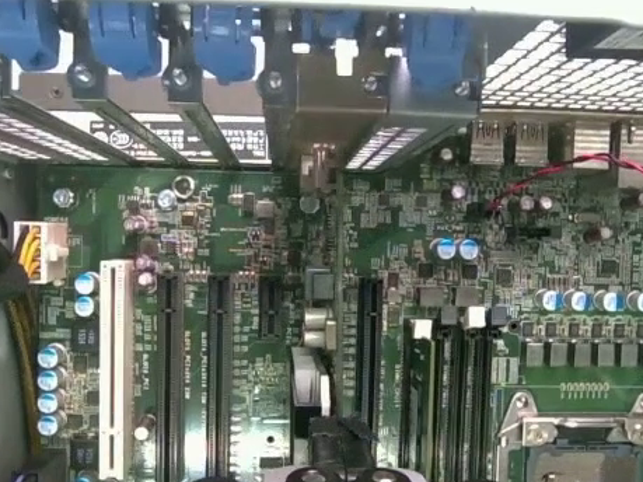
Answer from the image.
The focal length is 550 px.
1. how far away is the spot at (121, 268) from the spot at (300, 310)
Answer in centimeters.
about 7.3 centimetres
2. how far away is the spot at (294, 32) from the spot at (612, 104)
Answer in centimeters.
about 12.7 centimetres
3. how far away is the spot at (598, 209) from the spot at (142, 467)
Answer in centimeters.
about 22.1 centimetres
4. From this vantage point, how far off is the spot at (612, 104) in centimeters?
about 18.9 centimetres
